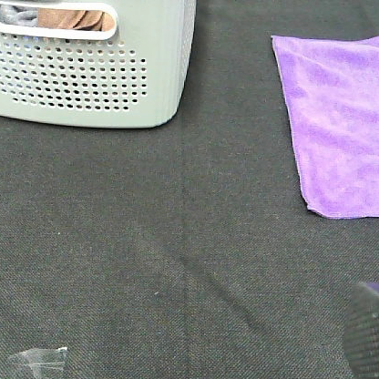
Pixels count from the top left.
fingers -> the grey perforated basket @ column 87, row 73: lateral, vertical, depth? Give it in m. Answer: 0.076 metres left / 0.029 metres up / 0.368 metres forward
